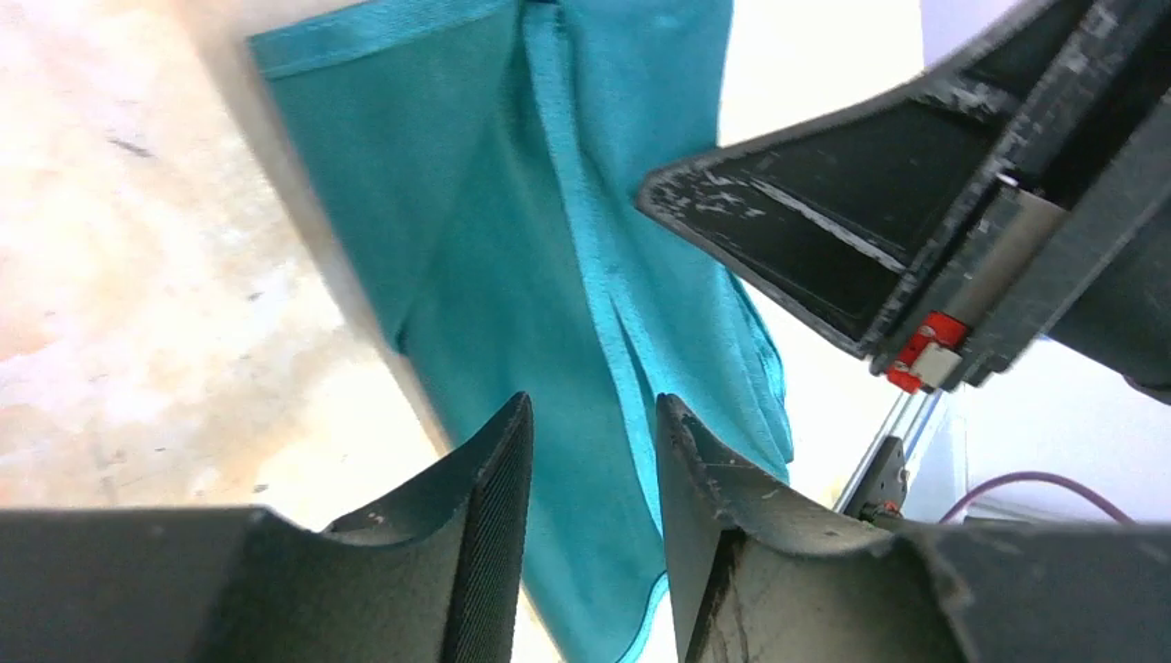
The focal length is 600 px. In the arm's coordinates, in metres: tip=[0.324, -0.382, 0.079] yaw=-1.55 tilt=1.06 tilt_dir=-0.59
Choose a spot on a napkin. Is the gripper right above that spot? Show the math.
Napkin: pixel (553, 235)
Spot straight below the gripper: (462, 382)
Offset right in the picture ≈ 0.029 m
Offset up in the picture ≈ 0.047 m
Picture right, in the arm's axes = (cos(yaw), sin(yaw)) = (cos(-1.55), sin(-1.55)) = (0.021, -1.000)
Picture up, in the arm's axes = (-sin(yaw), cos(yaw)) = (1.000, 0.021)
Move = offset right × picture right + offset up × picture up = 0.029 × (0.021, -1.000) + 0.047 × (1.000, 0.021) = (0.048, -0.028) m
New position = tip + move = (0.324, -0.382) + (0.048, -0.028) = (0.372, -0.410) m
Length of the move = √(0.048² + (-0.028)²) = 0.056 m
Lined up (within 0.02 m)? 0.056 ≥ 0.02, so no
